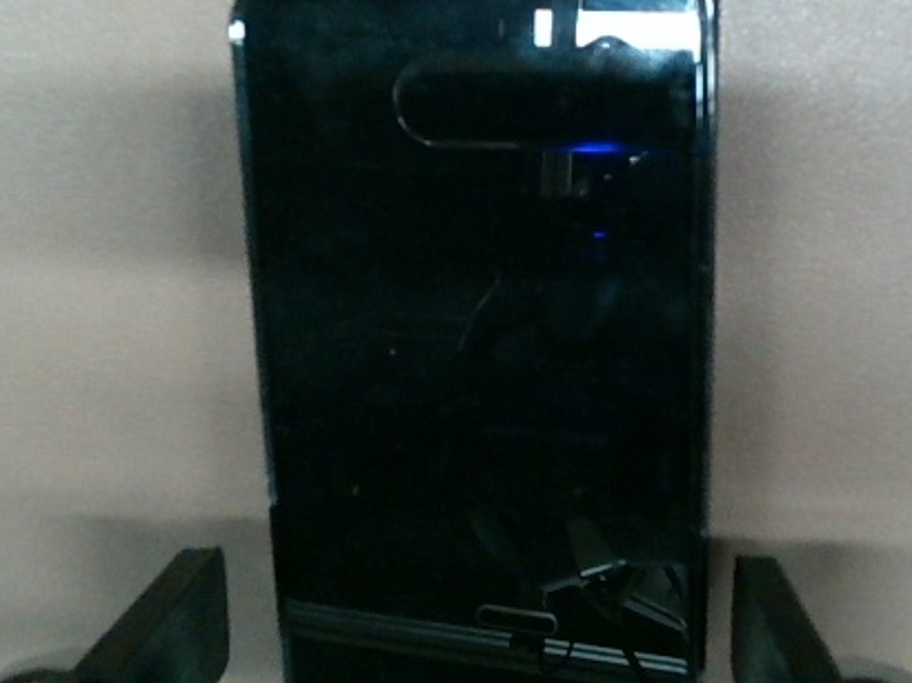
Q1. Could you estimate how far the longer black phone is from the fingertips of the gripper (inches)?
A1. 2.3 inches

